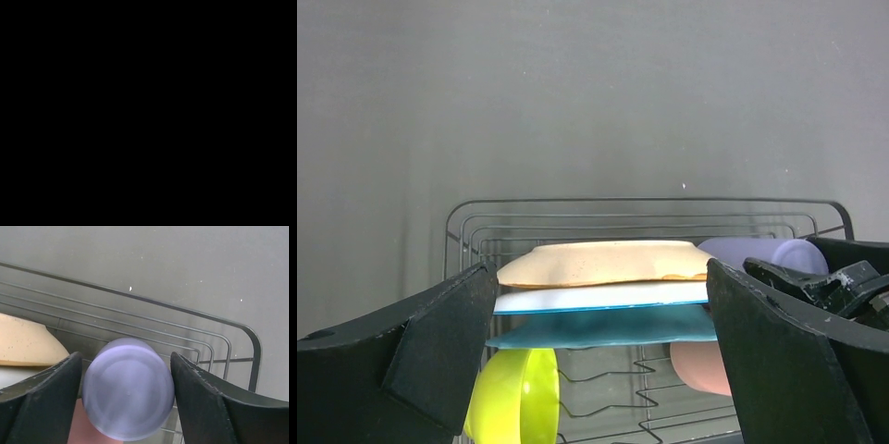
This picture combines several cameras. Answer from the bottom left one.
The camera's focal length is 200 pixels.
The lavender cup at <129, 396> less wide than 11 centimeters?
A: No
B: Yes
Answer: B
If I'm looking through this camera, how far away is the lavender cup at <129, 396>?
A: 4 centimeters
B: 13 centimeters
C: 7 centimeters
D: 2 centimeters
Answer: B
